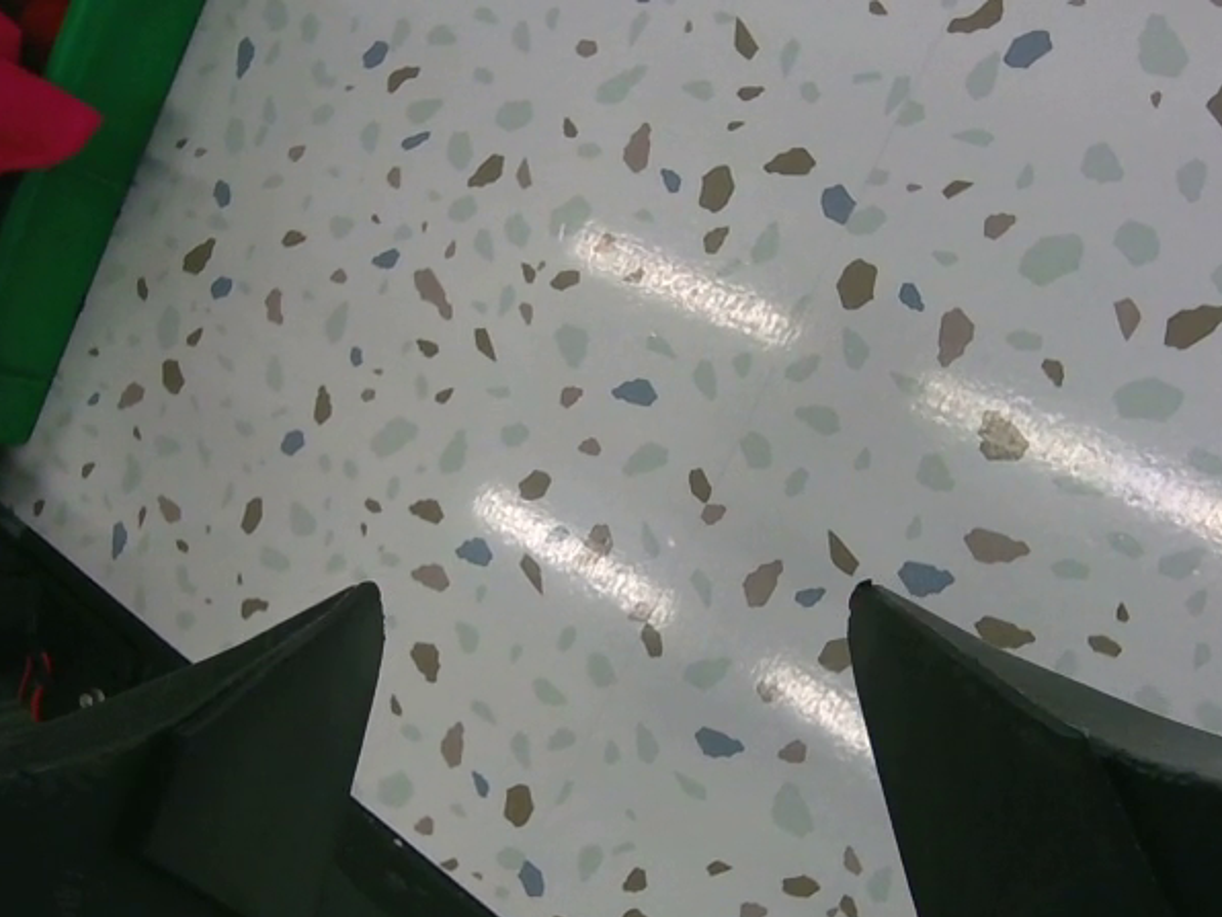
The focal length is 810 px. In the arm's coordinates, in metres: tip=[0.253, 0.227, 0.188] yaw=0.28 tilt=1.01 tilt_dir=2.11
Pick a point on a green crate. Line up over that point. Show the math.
Green crate: at (119, 50)
Spot straight below the gripper: (793, 586)
Offset right in the image ≈ -0.333 m
Offset up in the image ≈ 0.275 m
Image right, in the arm's axes = (cos(yaw), sin(yaw)) = (cos(0.28), sin(0.28)) = (0.961, 0.276)
Image up, in the arm's axes = (-sin(yaw), cos(yaw)) = (-0.276, 0.961)
Move = offset right × image right + offset up × image up = -0.333 × (0.961, 0.276) + 0.275 × (-0.276, 0.961) = (-0.396, 0.172) m
Target = tip + move = (0.253, 0.227) + (-0.396, 0.172) = (-0.143, 0.399) m
Distance to move = √((-0.396)² + 0.172²) = 0.432 m
Lined up already (within 0.02 m)? 0.432 ≥ 0.02, so no
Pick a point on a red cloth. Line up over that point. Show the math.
Red cloth: at (15, 122)
Spot straight below the gripper: (793, 586)
Offset right in the image ≈ -0.339 m
Offset up in the image ≈ 0.214 m
Image right, in the arm's axes = (cos(yaw), sin(yaw)) = (cos(0.28), sin(0.28)) = (0.961, 0.276)
Image up, in the arm's axes = (-sin(yaw), cos(yaw)) = (-0.276, 0.961)
Move = offset right × image right + offset up × image up = -0.339 × (0.961, 0.276) + 0.214 × (-0.276, 0.961) = (-0.385, 0.112) m
Target = tip + move = (0.253, 0.227) + (-0.385, 0.112) = (-0.132, 0.339) m
Distance to move = √((-0.385)² + 0.112²) = 0.401 m
Lined up already (within 0.02 m)? 0.401 ≥ 0.02, so no
